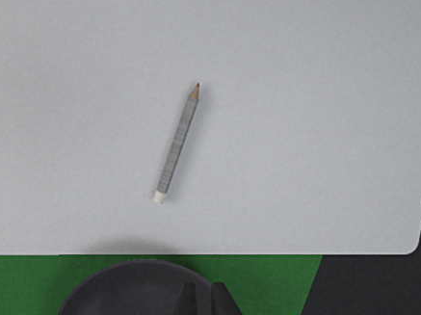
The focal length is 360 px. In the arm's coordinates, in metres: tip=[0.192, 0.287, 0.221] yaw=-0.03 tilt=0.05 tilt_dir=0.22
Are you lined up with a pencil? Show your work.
Pencil: pixel (176, 145)
Spot straight below the gripper: (181, 174)
Error right in the image ≈ -0.006 m
Error up in the image ≈ 0.031 m
Image right, in the arm's axes = (cos(yaw), sin(yaw)) = (cos(-0.03), sin(-0.03)) = (1.000, -0.030)
Image up, in the arm's axes = (-sin(yaw), cos(yaw)) = (0.030, 1.000)
Move = error right × image right + error up × image up = -0.006 × (1.000, -0.030) + 0.031 × (0.030, 1.000) = (-0.005, 0.031) m
Target = tip + move = (0.192, 0.287) + (-0.005, 0.031) = (0.187, 0.318) m
Distance to move = √((-0.005)² + 0.031²) = 0.031 m
Lined up (within 0.02 m)? 0.031 ≥ 0.02, so no
